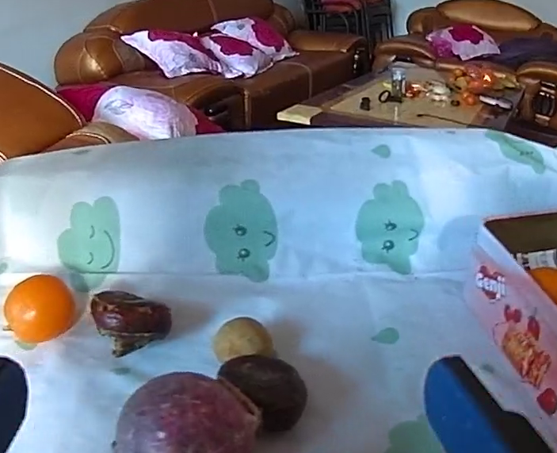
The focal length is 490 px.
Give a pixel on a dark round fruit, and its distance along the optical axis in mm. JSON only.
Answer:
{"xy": [266, 392], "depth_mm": 185}

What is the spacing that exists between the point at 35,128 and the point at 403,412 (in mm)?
1057

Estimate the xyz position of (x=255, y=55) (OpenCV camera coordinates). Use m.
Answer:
(-0.122, -1.006, 2.743)

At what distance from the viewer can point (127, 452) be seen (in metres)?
0.14

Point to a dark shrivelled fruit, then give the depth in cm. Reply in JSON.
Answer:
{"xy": [129, 318], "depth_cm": 22.3}

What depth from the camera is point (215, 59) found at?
95.72 inches

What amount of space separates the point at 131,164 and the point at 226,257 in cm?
8.8

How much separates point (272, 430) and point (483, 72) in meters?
2.26

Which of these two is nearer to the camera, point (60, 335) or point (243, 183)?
point (60, 335)

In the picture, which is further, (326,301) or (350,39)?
(350,39)

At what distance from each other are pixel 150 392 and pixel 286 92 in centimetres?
256.6

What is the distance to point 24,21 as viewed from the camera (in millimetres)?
2121

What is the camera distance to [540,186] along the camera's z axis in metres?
0.30

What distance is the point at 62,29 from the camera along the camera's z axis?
2.34 metres

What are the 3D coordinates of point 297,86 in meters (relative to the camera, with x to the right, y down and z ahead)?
(0.118, -0.800, 2.697)

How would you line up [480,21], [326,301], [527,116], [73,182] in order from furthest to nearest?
[480,21] > [527,116] > [73,182] > [326,301]

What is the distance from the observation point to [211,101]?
210.5 centimetres

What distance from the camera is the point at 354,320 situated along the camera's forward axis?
256 mm

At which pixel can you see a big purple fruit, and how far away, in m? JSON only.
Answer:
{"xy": [187, 441], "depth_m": 0.141}

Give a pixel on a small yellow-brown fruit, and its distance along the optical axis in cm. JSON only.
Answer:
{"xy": [242, 338], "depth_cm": 21.7}

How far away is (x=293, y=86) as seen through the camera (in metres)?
2.67
